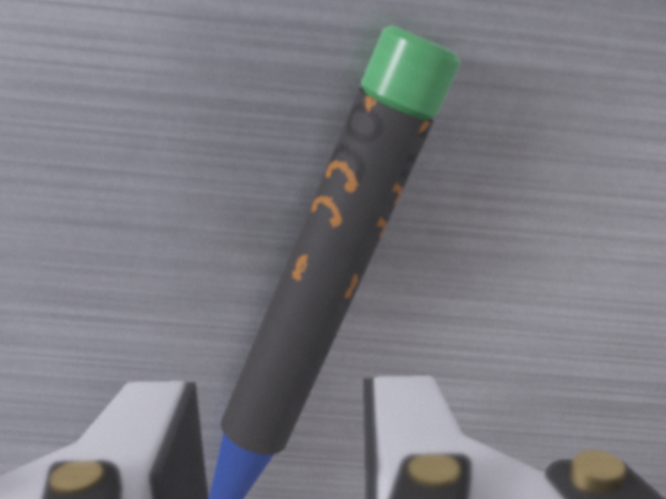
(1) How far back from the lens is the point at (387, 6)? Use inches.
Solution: 5 in.
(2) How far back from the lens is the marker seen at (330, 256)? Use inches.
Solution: 5 in.
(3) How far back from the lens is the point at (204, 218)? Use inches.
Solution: 5 in.
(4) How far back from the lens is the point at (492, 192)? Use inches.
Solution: 5 in.
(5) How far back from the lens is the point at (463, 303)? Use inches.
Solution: 5 in.
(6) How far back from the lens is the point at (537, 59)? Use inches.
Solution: 5 in.
